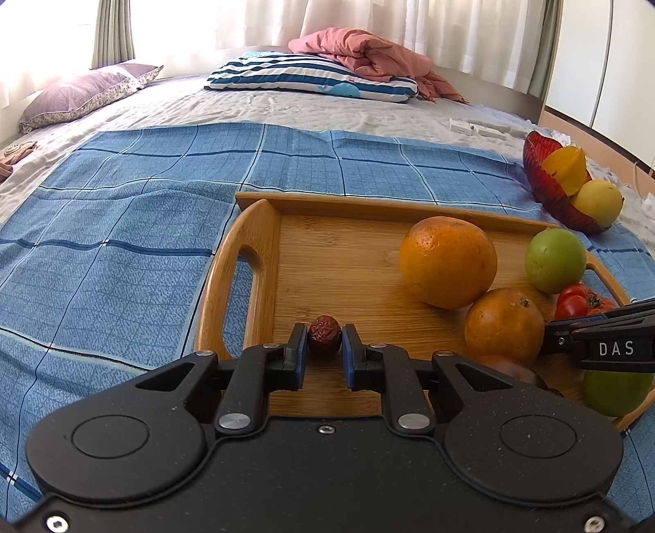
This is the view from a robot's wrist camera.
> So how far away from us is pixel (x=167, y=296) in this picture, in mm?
approx. 193 mm
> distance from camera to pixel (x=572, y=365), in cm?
approx. 17.0 cm
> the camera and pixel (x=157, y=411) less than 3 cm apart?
no
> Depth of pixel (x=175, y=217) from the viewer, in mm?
approx. 259 mm
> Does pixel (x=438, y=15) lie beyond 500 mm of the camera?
yes
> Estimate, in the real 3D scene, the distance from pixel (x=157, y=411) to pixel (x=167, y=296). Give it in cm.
approx. 15.4 cm
